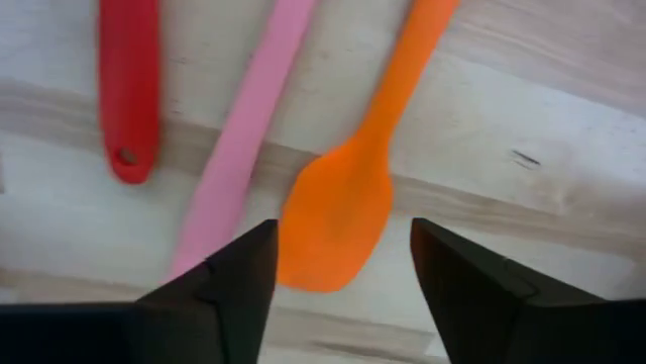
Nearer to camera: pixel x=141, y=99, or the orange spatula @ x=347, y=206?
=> Looks like pixel x=141, y=99.
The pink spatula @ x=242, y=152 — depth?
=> The depth is 11.2 cm.
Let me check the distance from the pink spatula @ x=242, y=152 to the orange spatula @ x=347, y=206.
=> Roughly 4.2 cm.
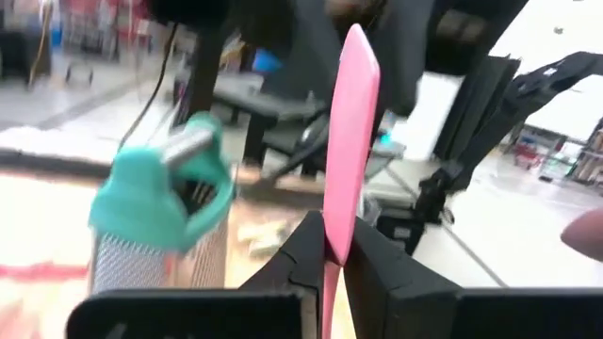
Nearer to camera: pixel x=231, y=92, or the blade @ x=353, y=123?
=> Looks like the blade @ x=353, y=123.
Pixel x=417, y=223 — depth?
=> The depth is 77.1 cm.
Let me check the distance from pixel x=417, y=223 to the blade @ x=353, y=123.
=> Roughly 76.0 cm.
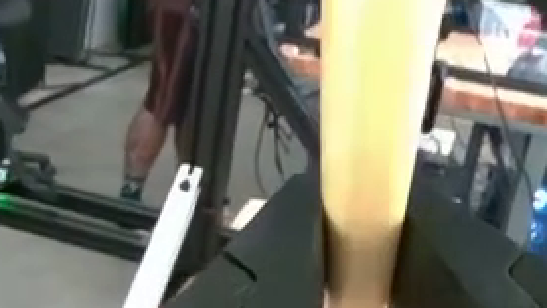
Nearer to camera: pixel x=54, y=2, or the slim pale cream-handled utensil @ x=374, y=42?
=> Looks like the slim pale cream-handled utensil @ x=374, y=42.
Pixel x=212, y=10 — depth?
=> The depth is 52.0 cm.
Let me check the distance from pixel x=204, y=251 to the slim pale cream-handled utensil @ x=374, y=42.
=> Roughly 53.4 cm.
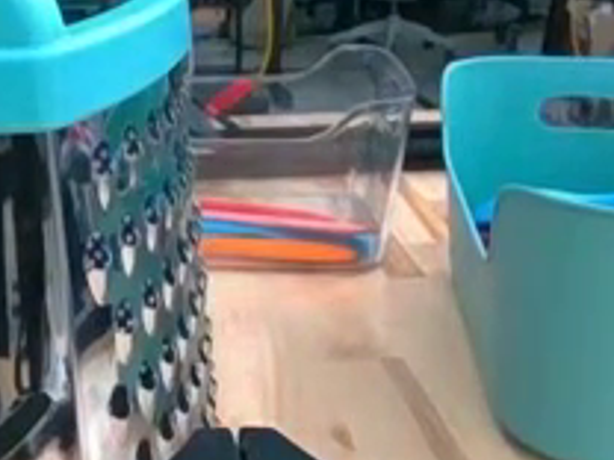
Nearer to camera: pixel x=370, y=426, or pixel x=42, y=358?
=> Looks like pixel x=42, y=358.
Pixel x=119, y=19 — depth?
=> The depth is 18.4 cm.
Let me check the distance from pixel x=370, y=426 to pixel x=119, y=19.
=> Roughly 27.9 cm.
